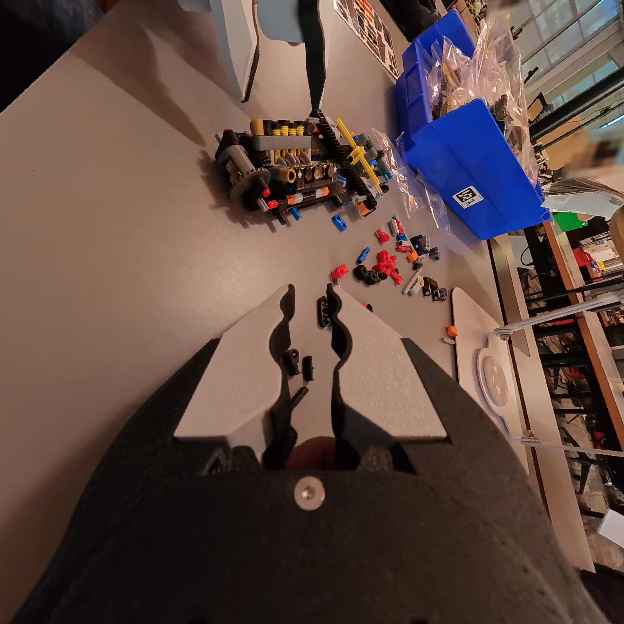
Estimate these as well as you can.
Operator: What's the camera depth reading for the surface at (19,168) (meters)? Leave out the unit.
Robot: 0.108
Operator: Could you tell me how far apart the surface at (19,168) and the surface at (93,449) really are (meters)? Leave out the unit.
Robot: 0.118
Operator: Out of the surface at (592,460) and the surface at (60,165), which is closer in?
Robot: surface at (60,165)
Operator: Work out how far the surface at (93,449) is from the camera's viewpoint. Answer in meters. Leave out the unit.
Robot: 0.099
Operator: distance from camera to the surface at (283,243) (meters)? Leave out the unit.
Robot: 0.189
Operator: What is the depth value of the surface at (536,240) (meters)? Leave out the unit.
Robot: 1.700
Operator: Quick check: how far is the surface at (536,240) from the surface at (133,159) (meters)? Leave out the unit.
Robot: 2.233
